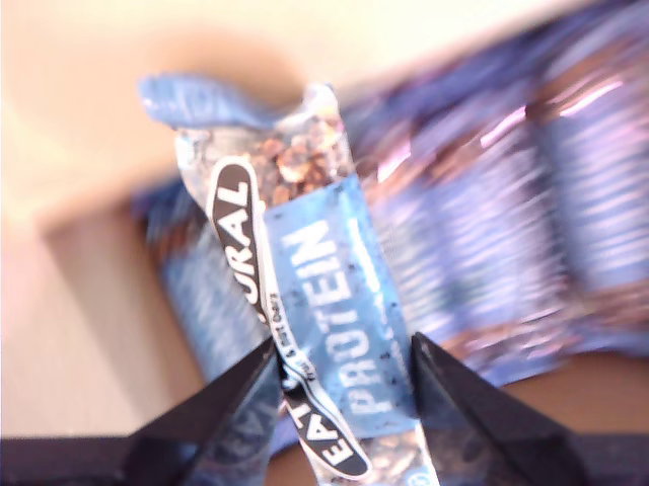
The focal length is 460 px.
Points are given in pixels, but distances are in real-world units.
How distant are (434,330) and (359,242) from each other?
15.1 cm

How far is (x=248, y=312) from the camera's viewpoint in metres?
0.241

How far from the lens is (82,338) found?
0.215m

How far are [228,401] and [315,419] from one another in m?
0.037

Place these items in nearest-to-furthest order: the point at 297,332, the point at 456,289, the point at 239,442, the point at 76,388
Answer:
1. the point at 239,442
2. the point at 297,332
3. the point at 76,388
4. the point at 456,289

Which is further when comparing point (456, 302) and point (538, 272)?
point (456, 302)

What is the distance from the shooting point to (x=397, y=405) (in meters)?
0.118

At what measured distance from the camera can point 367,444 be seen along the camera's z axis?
0.123 meters

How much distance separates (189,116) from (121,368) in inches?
6.38

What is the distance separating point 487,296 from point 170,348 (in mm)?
168

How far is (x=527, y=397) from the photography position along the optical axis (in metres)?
0.238

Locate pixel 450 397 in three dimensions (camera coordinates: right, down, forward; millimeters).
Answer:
(24, 31, 94)

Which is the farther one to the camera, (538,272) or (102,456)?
(538,272)

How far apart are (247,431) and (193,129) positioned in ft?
0.230

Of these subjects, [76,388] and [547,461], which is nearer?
[547,461]

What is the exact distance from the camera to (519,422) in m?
0.082

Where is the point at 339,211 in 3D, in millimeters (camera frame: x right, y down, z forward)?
(2, -9, 106)

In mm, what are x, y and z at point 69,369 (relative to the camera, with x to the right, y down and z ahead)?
(-116, 53, 204)

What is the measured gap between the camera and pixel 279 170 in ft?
0.348

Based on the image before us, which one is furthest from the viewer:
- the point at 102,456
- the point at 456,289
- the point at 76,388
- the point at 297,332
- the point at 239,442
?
the point at 456,289

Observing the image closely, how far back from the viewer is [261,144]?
0.351ft

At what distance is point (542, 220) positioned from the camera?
0.209 meters

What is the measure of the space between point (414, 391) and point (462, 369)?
0.059 ft
